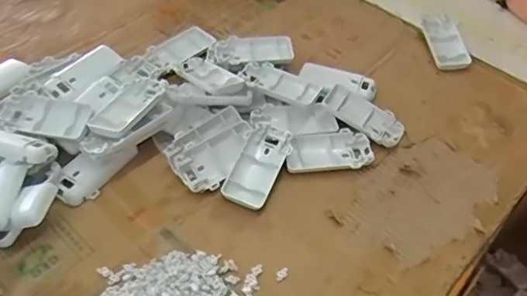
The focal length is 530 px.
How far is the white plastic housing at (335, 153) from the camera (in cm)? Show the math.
Endpoints: (286, 159), (373, 152)
Physical size ~ 9.5 cm
Apparent size = sqrt((373 - 286)**2 + (159 - 152)**2) = 87 px
Distance = focal length * physical size / apparent size = 530 * 9.5 / 87 = 57.9 cm
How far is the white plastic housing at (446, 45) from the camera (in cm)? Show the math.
Endpoints: (434, 14), (457, 69)
Physical size ~ 8.1 cm
Apparent size = sqrt((457 - 434)**2 + (69 - 14)**2) = 60 px
Distance = focal length * physical size / apparent size = 530 * 8.1 / 60 = 71.5 cm
